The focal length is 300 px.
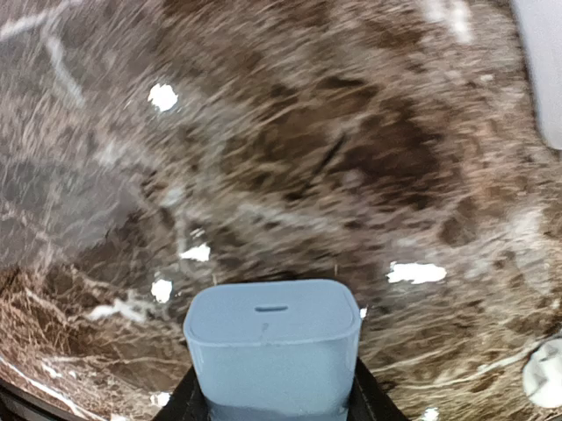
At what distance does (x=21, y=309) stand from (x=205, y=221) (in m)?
0.10

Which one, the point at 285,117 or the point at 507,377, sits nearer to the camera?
the point at 285,117

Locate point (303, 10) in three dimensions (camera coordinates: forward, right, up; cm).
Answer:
(7.2, 0.8, 5.6)

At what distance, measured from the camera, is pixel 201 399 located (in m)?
0.07

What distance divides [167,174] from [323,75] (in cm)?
5.2

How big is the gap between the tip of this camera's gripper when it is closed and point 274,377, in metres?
0.03

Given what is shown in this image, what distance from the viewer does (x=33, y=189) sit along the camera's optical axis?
86mm

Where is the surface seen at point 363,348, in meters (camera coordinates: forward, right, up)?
(0.094, 0.031, -0.048)

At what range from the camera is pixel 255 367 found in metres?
0.06

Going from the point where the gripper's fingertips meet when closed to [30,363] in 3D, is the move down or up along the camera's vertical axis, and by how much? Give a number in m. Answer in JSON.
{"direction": "down", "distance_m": 0.025}

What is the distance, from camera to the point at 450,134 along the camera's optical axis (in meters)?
0.08

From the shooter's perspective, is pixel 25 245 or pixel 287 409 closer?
pixel 287 409

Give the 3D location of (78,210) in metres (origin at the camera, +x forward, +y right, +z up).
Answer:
(0.087, -0.065, 0.000)

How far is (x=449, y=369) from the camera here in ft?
0.32

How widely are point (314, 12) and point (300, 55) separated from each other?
14 millimetres

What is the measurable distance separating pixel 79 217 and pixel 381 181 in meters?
0.10

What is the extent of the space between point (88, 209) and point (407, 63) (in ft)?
0.36

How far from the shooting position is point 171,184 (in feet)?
0.28

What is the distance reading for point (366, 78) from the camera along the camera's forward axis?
76 millimetres

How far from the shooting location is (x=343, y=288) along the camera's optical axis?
0.254 feet

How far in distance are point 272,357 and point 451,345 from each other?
0.08m

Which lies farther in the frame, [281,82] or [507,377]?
[507,377]

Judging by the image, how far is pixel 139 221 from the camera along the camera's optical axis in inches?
3.42

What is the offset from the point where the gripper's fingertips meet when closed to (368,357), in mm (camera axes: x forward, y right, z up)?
(3, 31, 2)

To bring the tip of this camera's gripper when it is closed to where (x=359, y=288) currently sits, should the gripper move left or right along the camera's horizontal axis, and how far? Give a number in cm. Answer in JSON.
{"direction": "right", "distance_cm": 2.4}
